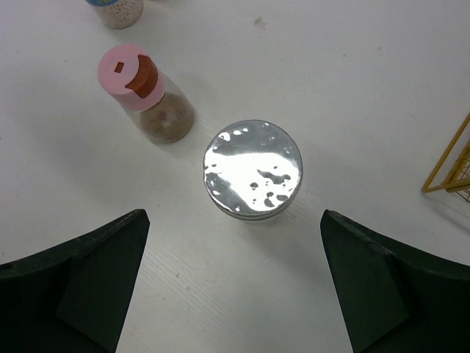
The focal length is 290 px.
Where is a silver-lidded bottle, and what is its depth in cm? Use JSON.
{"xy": [252, 163], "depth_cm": 16.0}
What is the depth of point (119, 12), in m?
0.343
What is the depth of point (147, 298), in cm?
29.9
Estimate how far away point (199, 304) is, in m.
0.292
